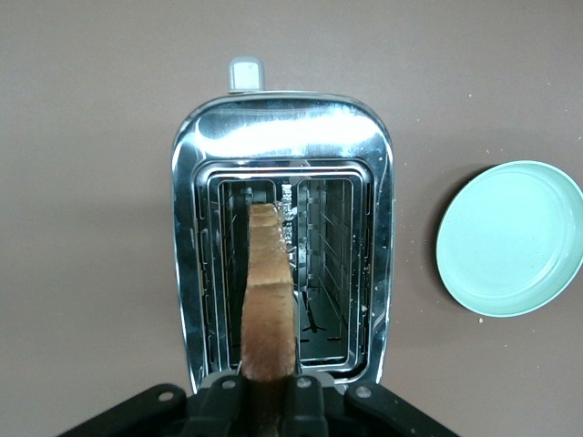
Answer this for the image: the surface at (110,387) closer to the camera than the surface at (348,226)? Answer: no
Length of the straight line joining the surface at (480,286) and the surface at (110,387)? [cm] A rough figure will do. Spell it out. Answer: forty-nine centimetres
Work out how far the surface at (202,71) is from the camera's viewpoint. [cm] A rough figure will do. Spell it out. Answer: thirty-eight centimetres
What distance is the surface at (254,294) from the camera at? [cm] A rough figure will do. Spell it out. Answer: thirteen centimetres
